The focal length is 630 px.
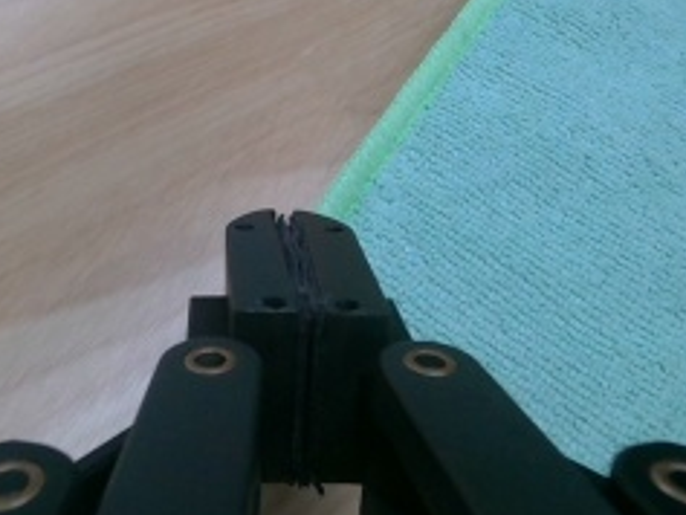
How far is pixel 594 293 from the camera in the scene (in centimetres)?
13.5

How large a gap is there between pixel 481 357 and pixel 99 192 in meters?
0.077

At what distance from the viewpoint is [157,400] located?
0.065m

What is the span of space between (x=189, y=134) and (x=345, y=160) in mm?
33

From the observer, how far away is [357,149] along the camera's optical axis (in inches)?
5.39

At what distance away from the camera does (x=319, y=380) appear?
3.16 inches

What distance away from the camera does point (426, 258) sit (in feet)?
0.422

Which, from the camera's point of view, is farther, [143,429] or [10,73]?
[10,73]

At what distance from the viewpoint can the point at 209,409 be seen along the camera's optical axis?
0.064 m

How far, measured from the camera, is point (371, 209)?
0.130 meters

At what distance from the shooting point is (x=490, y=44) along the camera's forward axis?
0.162 meters

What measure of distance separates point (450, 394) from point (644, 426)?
6.7 cm

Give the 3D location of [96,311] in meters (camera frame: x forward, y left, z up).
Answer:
(0.105, 0.043, -0.009)

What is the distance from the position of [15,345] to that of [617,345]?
11.2 cm

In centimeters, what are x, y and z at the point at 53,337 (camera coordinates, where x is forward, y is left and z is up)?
(10.1, 5.0, -1.4)

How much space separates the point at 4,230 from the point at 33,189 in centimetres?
1.0

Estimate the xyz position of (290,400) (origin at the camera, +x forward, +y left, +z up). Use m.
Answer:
(0.081, 0.007, -0.019)

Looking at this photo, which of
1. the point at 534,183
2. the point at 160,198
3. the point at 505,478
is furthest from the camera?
the point at 534,183

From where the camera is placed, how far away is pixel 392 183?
135mm

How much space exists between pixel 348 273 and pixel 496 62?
3.70 inches

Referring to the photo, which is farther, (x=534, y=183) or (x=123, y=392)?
(x=534, y=183)

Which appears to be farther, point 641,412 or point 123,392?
point 641,412

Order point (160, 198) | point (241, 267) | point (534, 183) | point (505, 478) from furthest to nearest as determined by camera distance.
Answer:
point (534, 183), point (160, 198), point (241, 267), point (505, 478)
